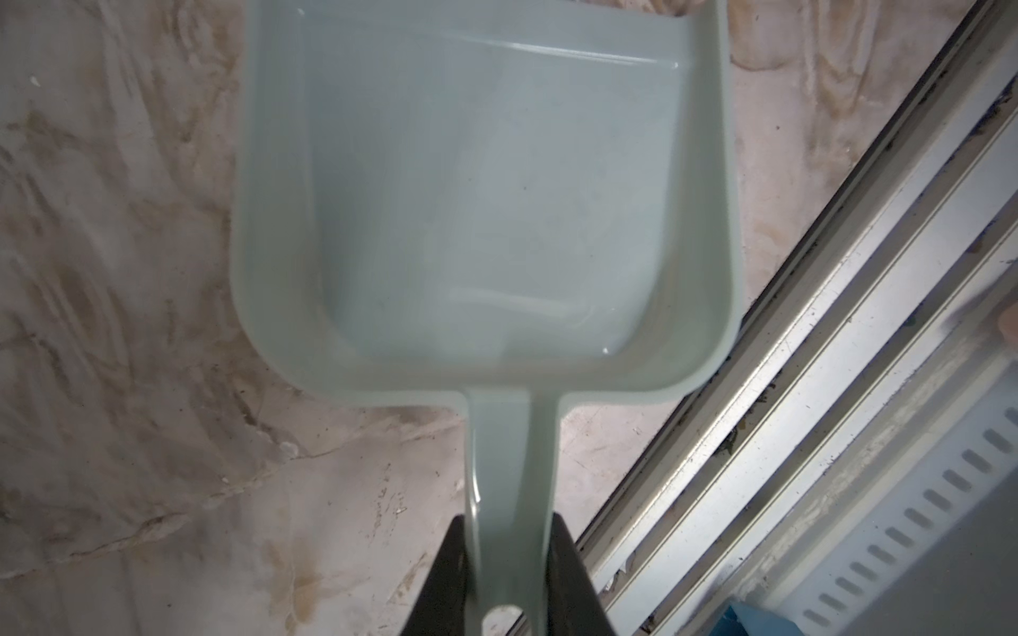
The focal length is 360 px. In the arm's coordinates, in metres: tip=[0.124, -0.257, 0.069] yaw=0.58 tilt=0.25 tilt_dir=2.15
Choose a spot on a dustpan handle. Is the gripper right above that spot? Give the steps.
Dustpan handle: pixel (510, 453)
Going straight down, the gripper lands at: (499, 543)
Offset right in the picture ≈ 0.003 m
Offset up in the picture ≈ 0.028 m
Picture right, in the arm's axes = (cos(yaw), sin(yaw)) = (cos(0.58), sin(0.58)) = (0.836, 0.548)
Picture up, in the arm's axes = (-sin(yaw), cos(yaw)) = (-0.548, 0.836)
Move = offset right × picture right + offset up × picture up = 0.003 × (0.836, 0.548) + 0.028 × (-0.548, 0.836) = (-0.013, 0.025) m
Target = tip + move = (0.124, -0.257) + (-0.013, 0.025) = (0.111, -0.232) m
Distance to move = √((-0.013)² + 0.025²) = 0.028 m
Lined up (within 0.02 m)? 0.028 ≥ 0.02, so no
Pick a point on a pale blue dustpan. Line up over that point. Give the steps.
Pale blue dustpan: pixel (485, 246)
Going straight down, the gripper lands at: (499, 543)
Offset right in the picture ≈ -0.004 m
Offset up in the picture ≈ 0.071 m
Picture right, in the arm's axes = (cos(yaw), sin(yaw)) = (cos(0.58), sin(0.58)) = (0.836, 0.548)
Picture up, in the arm's axes = (-sin(yaw), cos(yaw)) = (-0.548, 0.836)
Move = offset right × picture right + offset up × picture up = -0.004 × (0.836, 0.548) + 0.071 × (-0.548, 0.836) = (-0.042, 0.057) m
Target = tip + move = (0.124, -0.257) + (-0.042, 0.057) = (0.082, -0.200) m
Distance to move = √((-0.042)² + 0.057²) = 0.071 m
Lined up to begin with (within 0.02 m)? 0.071 ≥ 0.02, so no
